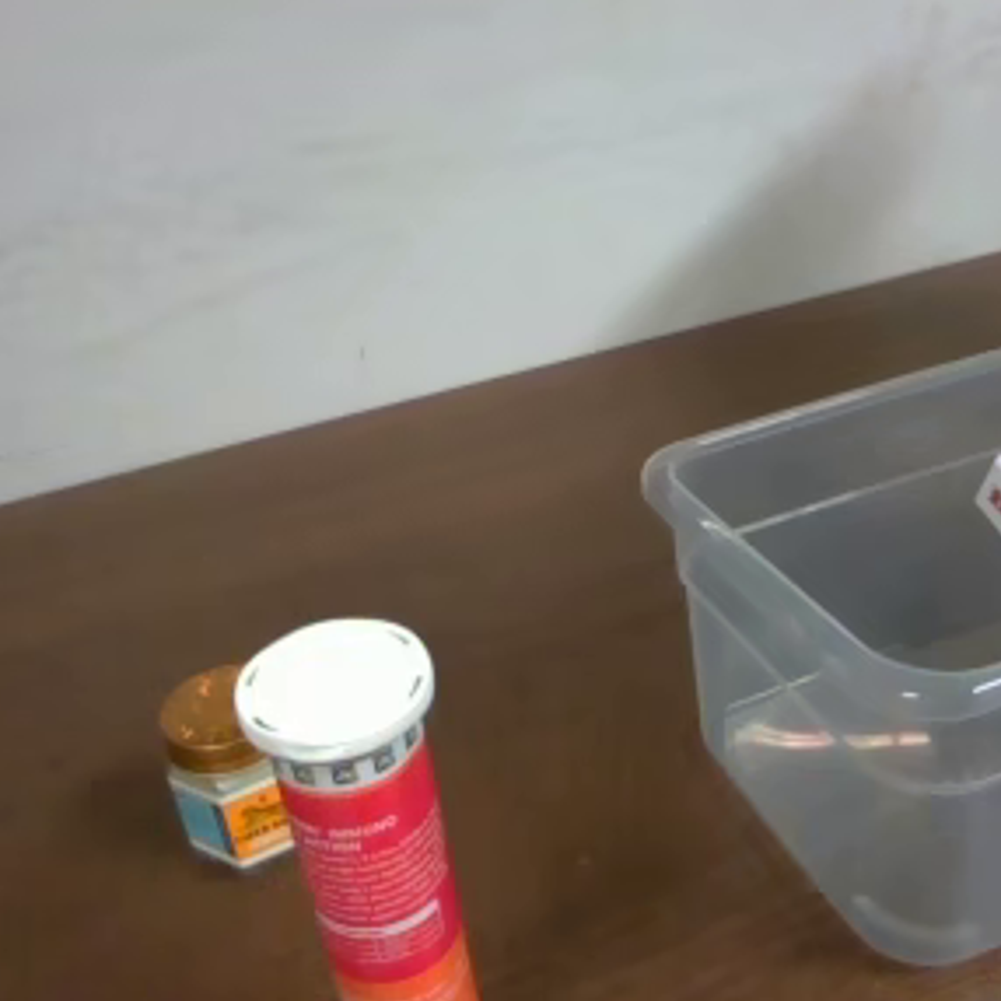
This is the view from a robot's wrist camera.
<question>To end up at the white cap at 337,684, does the small gold-lidded jar have to move farther from the camera or closer to it?</question>
<answer>closer</answer>
<question>In terms of the image's left and right, which way does the small gold-lidded jar go to reach the container at 939,743?</question>
<answer>right</answer>
<question>Would you say the white cap at 337,684 is narrower than 10 mm? (yes/no)</question>
<answer>no</answer>
<question>To bring the container at 939,743 to the white cap at 337,684, should the robot move it toward the left or the right side of the image?</question>
<answer>left</answer>
